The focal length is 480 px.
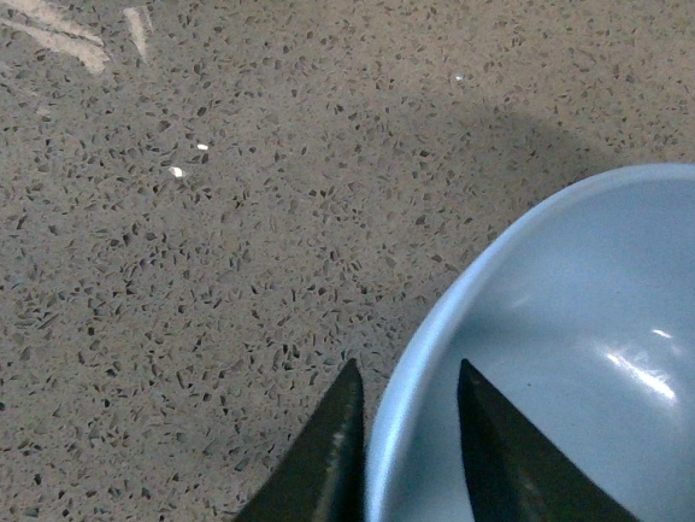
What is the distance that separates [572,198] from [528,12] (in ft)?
0.37

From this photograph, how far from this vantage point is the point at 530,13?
0.542ft

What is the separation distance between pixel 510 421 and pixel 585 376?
0.208 feet

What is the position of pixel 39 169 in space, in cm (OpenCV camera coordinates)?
(-8.1, -2.4, 12.9)

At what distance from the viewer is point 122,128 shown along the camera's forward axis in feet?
0.44

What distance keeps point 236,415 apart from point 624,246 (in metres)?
0.10

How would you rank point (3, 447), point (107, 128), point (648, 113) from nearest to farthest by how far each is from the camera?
point (3, 447) < point (107, 128) < point (648, 113)

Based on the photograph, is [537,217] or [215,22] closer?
[537,217]

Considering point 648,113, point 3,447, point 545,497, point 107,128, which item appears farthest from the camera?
point 648,113

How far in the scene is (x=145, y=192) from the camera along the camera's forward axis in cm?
13.1

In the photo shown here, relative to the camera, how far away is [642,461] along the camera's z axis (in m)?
0.13

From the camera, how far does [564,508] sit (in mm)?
60

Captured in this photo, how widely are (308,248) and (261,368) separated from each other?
0.112 ft

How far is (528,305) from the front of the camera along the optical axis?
0.388ft

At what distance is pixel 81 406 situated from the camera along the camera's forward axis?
0.12 metres

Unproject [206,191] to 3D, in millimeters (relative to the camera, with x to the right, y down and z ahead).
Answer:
(-39, -19, 133)

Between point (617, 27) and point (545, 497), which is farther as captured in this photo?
point (617, 27)

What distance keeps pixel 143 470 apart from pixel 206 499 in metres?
0.02

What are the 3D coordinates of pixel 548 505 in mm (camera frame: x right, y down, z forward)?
(26, 32, 61)

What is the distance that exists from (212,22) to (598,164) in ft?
0.42

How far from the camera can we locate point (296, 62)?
148mm

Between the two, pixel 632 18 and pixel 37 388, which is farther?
pixel 632 18

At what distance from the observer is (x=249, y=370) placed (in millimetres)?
123
